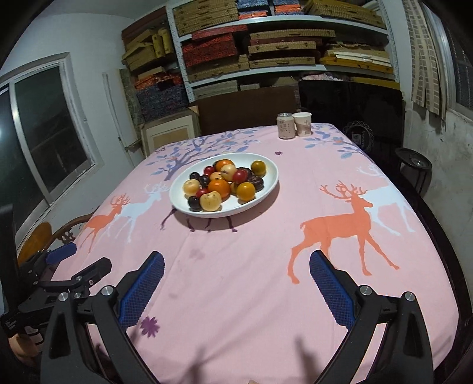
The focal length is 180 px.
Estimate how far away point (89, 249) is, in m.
0.331
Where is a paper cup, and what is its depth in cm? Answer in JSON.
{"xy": [303, 119], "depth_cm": 57.9}
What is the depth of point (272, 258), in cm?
26.3
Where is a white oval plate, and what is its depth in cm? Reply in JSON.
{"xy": [244, 157], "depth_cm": 49.9}
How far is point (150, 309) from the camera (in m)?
0.217
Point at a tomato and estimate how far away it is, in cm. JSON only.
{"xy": [245, 191], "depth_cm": 35.6}
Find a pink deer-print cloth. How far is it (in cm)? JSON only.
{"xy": [227, 315], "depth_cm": 20.2}
